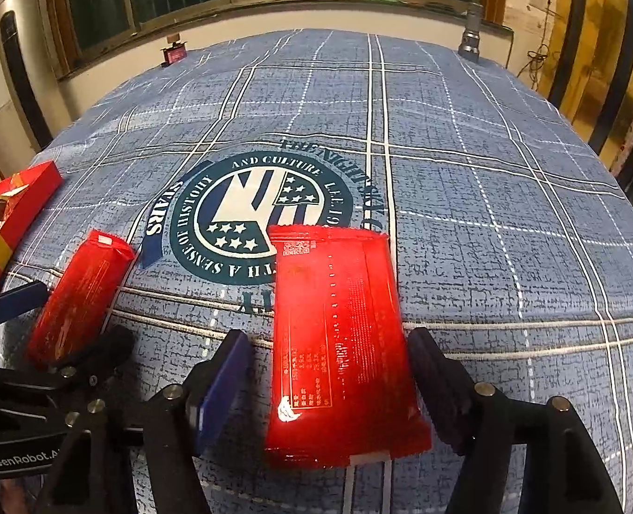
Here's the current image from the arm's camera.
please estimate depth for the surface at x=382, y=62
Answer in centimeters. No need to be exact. 29
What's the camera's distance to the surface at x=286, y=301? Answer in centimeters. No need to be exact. 12
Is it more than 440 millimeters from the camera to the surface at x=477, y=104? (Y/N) N
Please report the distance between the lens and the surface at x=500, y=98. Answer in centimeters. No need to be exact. 29
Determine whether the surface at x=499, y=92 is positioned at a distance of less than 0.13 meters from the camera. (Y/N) N
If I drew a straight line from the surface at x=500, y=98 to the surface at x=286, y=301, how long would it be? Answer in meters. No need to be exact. 0.39
